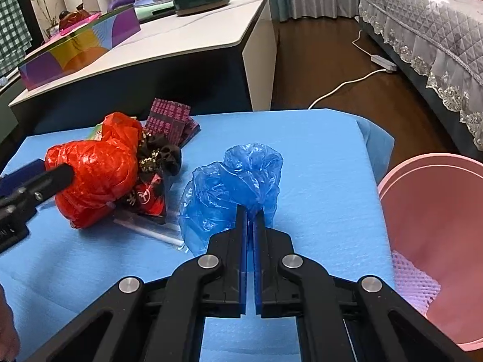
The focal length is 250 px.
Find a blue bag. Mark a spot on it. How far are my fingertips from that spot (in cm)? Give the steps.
Where the fingertips would meet: pixel (251, 221), depth ≈ 12.9 cm
Blue bag: pixel (232, 188), depth ≈ 13.5 cm
Forward = object depth - fingertip depth = 13.5 - 12.9 = 0.6 cm
Right of the fingertips ≈ -1.0 cm
Down from the fingertips ≈ -1.7 cm
Total distance = √(forward² + right² + down²) = √(0.6² + (-1.0)² + (-1.7)²) = 2.1 cm
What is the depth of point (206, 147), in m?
0.305
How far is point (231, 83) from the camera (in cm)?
32.8
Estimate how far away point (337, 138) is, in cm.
27.8
